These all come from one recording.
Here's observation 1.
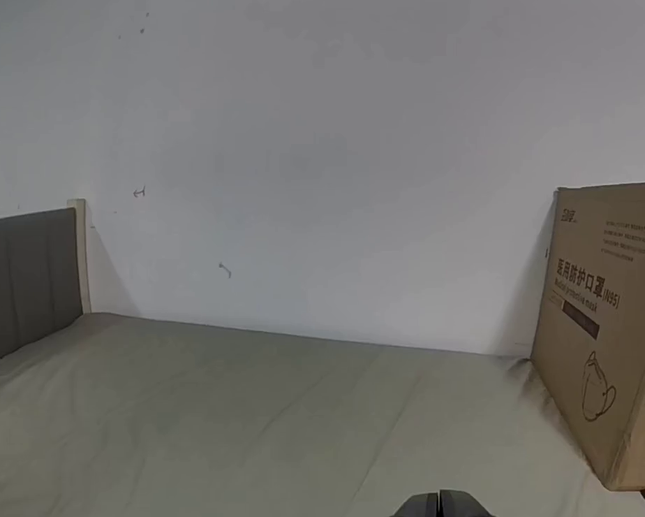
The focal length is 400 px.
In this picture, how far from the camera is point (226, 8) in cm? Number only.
110.3
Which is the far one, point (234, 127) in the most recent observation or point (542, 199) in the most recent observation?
point (234, 127) in the most recent observation
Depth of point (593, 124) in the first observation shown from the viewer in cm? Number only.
88.0
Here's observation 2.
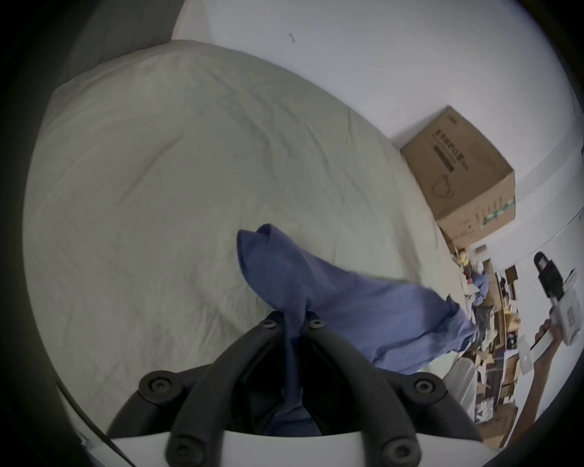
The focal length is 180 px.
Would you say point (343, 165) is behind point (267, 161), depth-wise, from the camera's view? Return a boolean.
True
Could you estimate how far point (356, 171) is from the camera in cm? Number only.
38.0
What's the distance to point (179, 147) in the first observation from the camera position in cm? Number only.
119.4
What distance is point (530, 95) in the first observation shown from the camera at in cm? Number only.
91.9
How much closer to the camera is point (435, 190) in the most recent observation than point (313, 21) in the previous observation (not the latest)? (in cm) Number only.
32.2
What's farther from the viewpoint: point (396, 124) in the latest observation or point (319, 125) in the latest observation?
point (396, 124) in the latest observation
